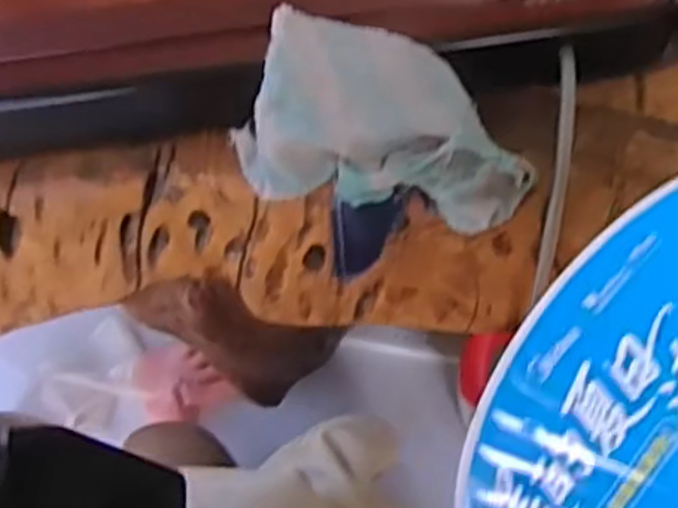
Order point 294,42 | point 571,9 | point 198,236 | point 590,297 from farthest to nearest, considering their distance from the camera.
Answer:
point 198,236 → point 571,9 → point 294,42 → point 590,297

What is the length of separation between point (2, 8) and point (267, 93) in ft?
0.682

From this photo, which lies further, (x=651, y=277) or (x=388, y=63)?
(x=388, y=63)

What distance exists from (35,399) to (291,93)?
2.495 ft

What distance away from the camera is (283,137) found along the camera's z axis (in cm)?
50.4

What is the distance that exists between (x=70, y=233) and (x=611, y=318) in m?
0.385

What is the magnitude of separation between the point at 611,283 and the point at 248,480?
0.824 ft

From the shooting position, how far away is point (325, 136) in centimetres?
50.3

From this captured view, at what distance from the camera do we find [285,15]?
18.69 inches

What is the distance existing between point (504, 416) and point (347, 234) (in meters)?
0.244

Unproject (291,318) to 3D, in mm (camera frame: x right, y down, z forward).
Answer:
(-35, 47, 624)

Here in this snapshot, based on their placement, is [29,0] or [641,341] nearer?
[641,341]

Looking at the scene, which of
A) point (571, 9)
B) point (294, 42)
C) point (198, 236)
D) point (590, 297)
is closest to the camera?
point (590, 297)

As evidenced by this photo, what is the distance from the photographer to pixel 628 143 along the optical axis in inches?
20.89

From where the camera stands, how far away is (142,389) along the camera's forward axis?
1.097 metres

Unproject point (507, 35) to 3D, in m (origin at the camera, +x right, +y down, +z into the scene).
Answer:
(0.107, -0.138, 0.537)

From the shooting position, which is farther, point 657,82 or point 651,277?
point 657,82

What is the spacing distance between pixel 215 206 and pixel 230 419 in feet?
1.761

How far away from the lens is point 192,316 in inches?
31.16

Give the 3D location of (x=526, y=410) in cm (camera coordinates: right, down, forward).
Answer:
(7.3, 6.1, 31.9)

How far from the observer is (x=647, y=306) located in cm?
32.3

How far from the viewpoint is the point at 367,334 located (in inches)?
41.93

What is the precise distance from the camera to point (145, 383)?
43.35 inches
